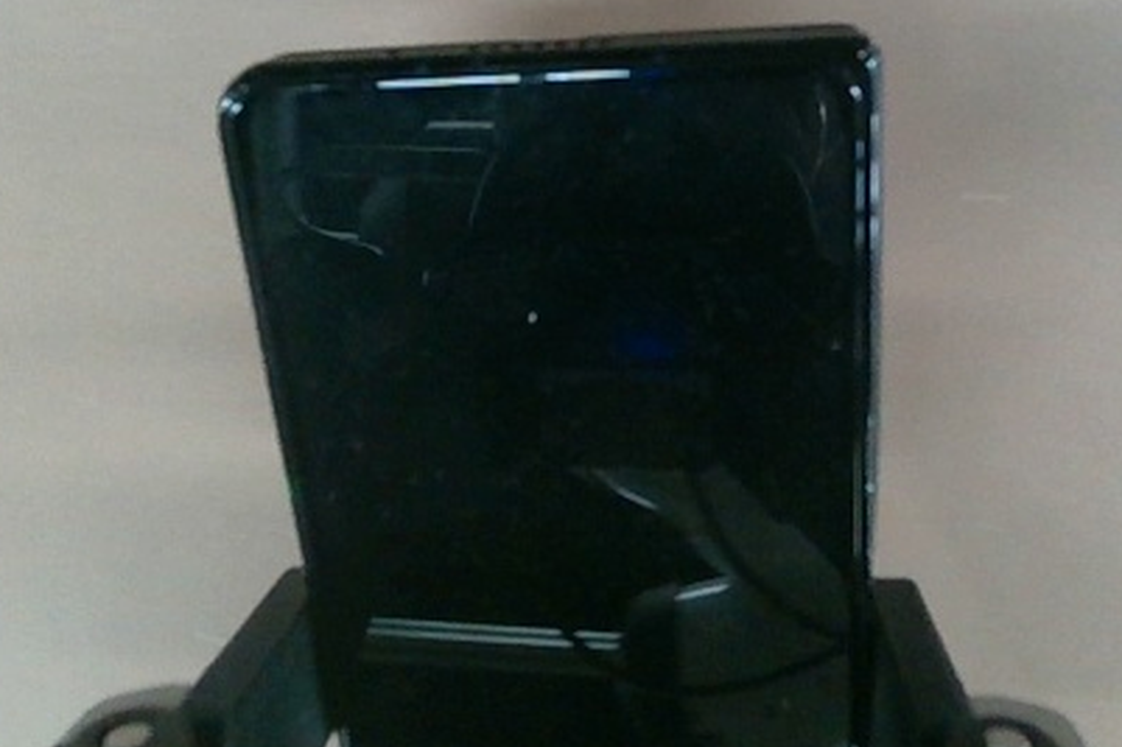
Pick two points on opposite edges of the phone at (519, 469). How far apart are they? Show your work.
Real size ~ 6.8 cm
Edge pixels: (292, 481), (870, 453)
Size in the image = sqrt((870 - 292)**2 + (481 - 453)**2) = 579 px
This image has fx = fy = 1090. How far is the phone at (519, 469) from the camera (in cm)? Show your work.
Distance = focal length * real size / size in the image = 1090 * 6.8 / 579 = 12.8 cm
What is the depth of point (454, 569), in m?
0.13
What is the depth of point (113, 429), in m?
0.23
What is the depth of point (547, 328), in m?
0.12
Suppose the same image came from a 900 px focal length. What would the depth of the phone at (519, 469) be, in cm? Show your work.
Distance = focal length * real size / size in the image = 900 * 6.8 / 579 = 10.6 cm
